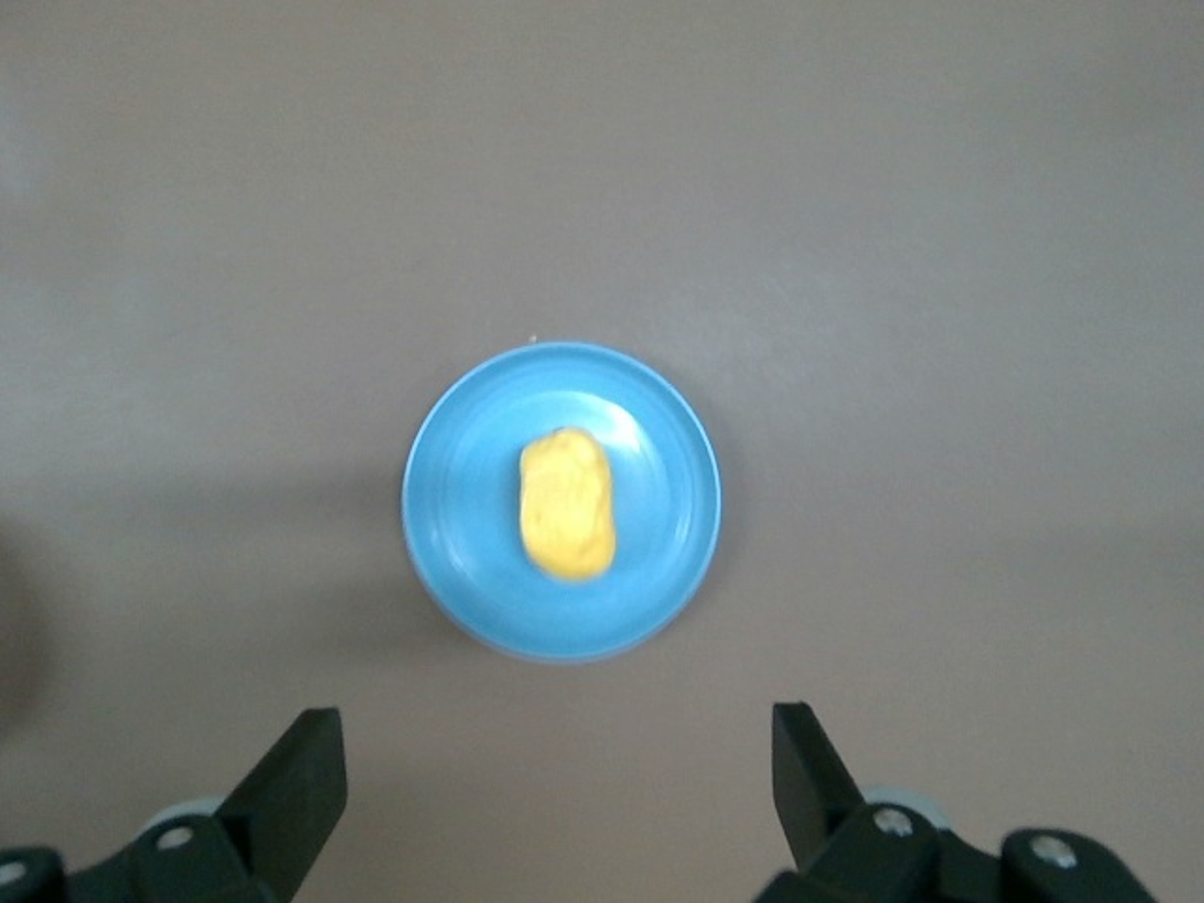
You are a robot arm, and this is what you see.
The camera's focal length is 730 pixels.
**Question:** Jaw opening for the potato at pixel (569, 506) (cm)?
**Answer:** Roughly 5.5 cm.

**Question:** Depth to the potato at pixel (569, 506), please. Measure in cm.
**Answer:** Somewhere near 43.2 cm.

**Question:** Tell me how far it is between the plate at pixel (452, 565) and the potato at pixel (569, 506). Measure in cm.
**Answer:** It comes to 9.0 cm.

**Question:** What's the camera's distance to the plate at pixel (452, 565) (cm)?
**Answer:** Maybe 46.2 cm.

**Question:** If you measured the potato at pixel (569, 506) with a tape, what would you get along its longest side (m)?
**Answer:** Approximately 0.093 m.

